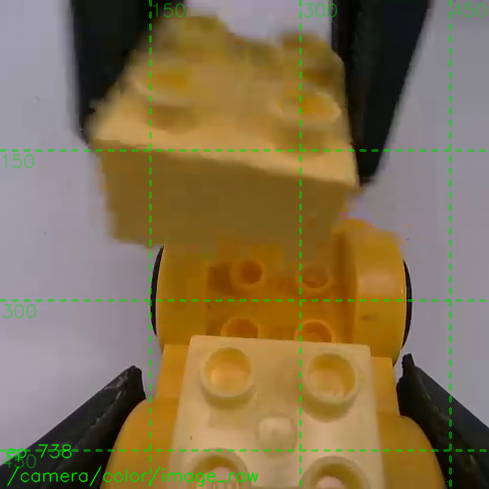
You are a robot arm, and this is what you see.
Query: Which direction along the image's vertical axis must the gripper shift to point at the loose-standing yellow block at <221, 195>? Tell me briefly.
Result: Up from the camera's view.
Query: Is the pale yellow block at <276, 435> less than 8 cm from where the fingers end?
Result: Yes
